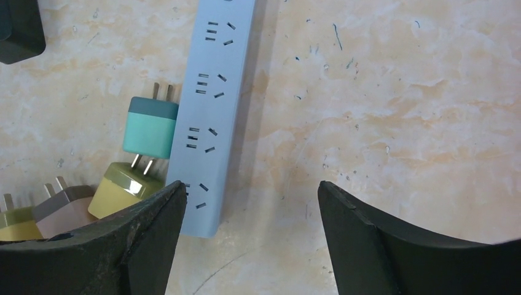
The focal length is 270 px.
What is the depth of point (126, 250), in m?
0.08
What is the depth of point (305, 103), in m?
0.22
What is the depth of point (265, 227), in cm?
21.9
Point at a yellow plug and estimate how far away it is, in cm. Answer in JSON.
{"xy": [18, 228], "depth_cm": 21.7}
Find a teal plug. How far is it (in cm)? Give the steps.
Pixel: (152, 113)
Endpoints: (128, 115), (175, 123)
Apparent size = sqrt((175 - 128)^2 + (123 - 115)^2) = 48 px
Actual size: about 3.9 cm
Depth = focal length * actual size / apparent size = 270 * 3.9 / 48 = 21.9 cm
